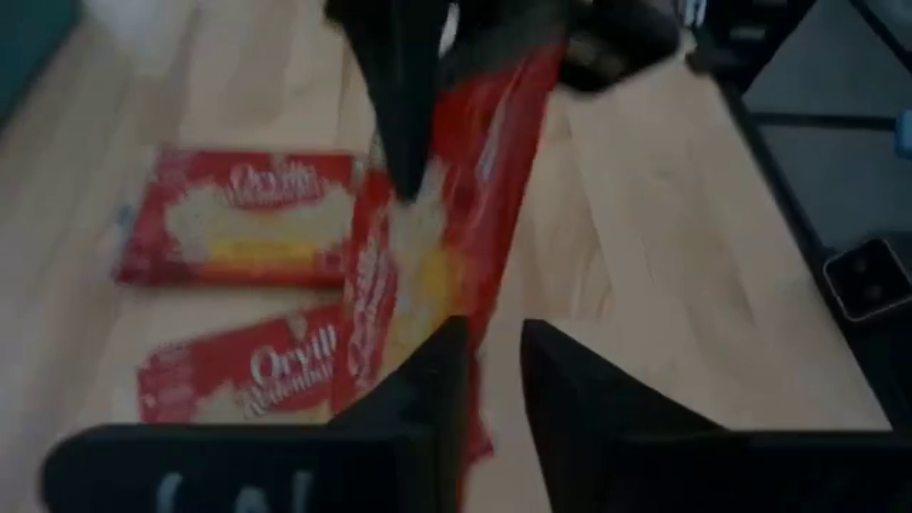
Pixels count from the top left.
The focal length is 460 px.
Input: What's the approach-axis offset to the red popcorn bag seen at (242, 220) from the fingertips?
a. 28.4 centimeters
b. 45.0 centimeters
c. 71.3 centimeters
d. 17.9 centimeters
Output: d
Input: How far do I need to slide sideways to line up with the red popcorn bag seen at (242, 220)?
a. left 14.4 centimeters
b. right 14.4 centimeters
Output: a
